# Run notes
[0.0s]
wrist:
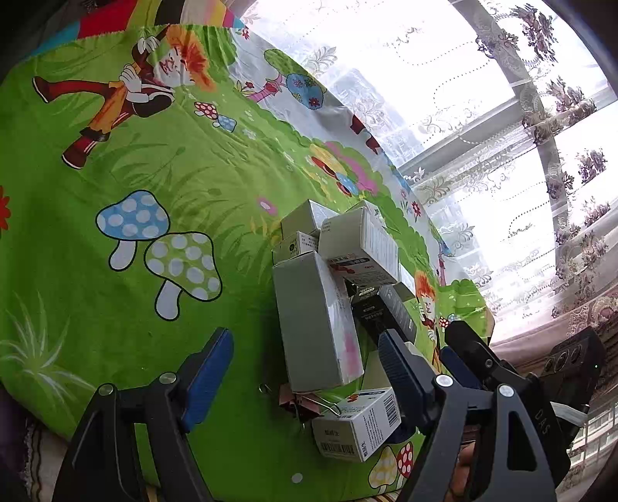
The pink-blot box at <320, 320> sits 13.9 centimetres from the camera.
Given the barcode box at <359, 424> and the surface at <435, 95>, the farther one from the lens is the surface at <435, 95>.
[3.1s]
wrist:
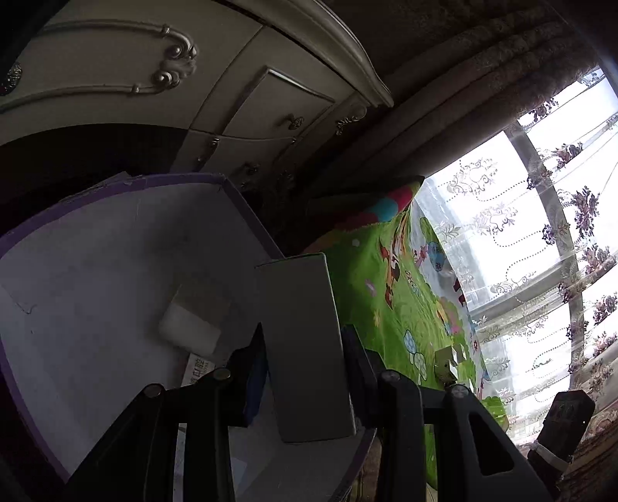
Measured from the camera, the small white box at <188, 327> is 21.5 centimetres away.
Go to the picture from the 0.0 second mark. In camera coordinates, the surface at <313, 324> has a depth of 14.1 centimetres.
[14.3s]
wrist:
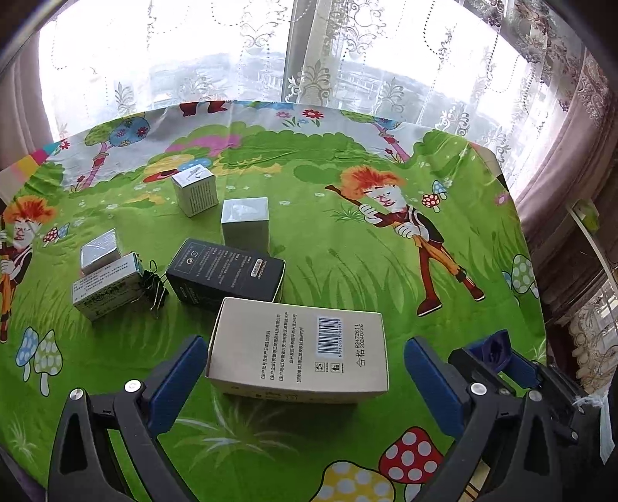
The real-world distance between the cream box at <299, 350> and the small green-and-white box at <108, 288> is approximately 15.9 centimetres.
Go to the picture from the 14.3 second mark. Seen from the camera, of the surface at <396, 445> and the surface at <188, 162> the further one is the surface at <188, 162>.
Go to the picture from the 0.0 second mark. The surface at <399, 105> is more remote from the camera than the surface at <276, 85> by 9.4 centimetres.
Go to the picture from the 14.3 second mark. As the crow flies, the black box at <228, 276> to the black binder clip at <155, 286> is 7.0 centimetres.
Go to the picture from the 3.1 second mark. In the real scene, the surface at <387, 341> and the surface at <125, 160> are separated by 40.2 centimetres, point to point.
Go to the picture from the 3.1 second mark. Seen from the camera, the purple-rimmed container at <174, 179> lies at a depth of 17.5 centimetres.
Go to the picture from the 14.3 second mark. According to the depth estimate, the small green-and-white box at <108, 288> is 14.3 centimetres from the camera.
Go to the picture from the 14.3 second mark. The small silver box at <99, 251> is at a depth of 15.2 centimetres.
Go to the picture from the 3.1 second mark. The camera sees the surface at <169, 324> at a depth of 20.1 centimetres.
